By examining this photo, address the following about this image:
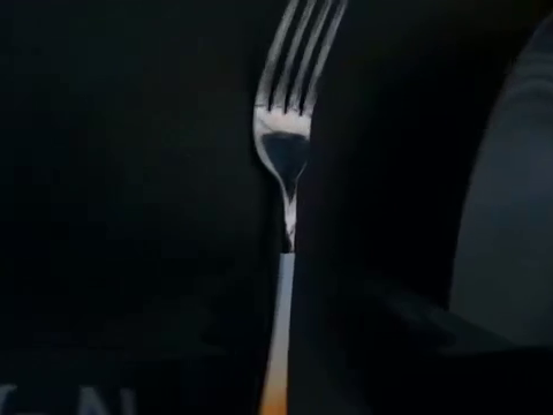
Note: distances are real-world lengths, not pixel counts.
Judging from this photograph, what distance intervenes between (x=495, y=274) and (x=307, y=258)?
4.85 inches

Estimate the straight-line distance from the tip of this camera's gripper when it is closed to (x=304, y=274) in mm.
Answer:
24

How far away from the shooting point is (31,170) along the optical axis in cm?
8.6

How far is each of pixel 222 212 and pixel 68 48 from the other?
0.06 metres

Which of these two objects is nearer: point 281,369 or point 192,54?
point 192,54

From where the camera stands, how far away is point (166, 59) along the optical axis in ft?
0.32

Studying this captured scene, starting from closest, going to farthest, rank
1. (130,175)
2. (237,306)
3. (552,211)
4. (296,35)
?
(237,306), (130,175), (296,35), (552,211)

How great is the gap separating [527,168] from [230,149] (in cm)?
16.9

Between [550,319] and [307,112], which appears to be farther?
[550,319]

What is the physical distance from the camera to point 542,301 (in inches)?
8.66

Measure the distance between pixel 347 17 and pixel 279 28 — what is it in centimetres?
3.0

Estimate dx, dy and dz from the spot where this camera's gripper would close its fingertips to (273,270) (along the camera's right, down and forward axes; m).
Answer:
(-0.011, 0.001, 0.016)

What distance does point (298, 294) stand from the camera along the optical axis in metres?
0.13

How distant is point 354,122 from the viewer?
138 mm

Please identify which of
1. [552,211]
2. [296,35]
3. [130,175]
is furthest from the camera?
[552,211]

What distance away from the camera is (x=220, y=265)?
0.12m

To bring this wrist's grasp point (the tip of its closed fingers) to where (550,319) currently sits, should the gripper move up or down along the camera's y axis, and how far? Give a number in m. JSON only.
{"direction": "down", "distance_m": 0.048}

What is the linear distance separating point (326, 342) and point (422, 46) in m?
0.12

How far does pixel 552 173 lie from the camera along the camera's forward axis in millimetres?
209

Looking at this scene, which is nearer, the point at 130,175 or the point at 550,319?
the point at 130,175

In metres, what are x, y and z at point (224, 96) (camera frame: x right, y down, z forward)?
(-0.015, -0.032, 0.109)

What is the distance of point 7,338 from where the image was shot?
0.09 metres

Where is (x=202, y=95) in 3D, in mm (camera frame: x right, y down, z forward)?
(-21, -32, 105)

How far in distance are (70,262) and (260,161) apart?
60 mm

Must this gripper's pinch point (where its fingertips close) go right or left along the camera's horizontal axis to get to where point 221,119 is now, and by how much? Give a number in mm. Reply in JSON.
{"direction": "left", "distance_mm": 26}

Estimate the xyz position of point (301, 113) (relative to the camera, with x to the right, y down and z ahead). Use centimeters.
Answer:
(0.8, -3.1, 12.2)

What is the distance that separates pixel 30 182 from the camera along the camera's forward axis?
87 millimetres
